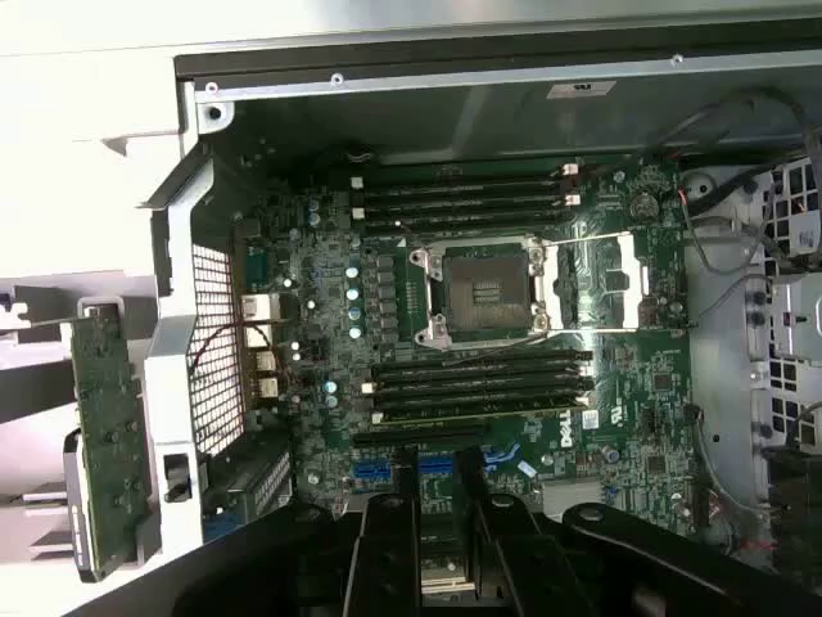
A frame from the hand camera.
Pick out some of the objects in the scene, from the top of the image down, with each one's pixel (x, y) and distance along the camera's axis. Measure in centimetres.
- green computer motherboard: [529, 312]; 35.1 cm
- green expansion card: [107, 469]; 30.3 cm

